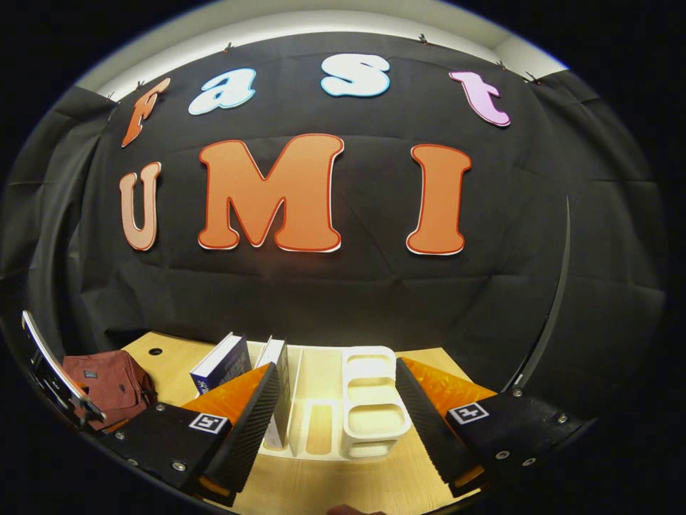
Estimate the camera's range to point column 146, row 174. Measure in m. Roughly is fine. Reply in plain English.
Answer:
From where the picture was taken, point column 146, row 174 is about 0.46m away.
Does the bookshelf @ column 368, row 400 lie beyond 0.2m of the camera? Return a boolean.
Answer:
True
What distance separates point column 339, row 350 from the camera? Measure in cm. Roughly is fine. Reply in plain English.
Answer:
Looking through the camera, point column 339, row 350 is about 43cm away.
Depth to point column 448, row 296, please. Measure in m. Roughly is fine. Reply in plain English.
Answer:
In camera coordinates, point column 448, row 296 has a depth of 0.59m.
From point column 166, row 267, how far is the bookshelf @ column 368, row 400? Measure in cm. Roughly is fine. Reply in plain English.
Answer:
The estimated distance from the bookshelf @ column 368, row 400 to point column 166, row 267 is 65cm.
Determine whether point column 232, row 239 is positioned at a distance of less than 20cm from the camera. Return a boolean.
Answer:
False
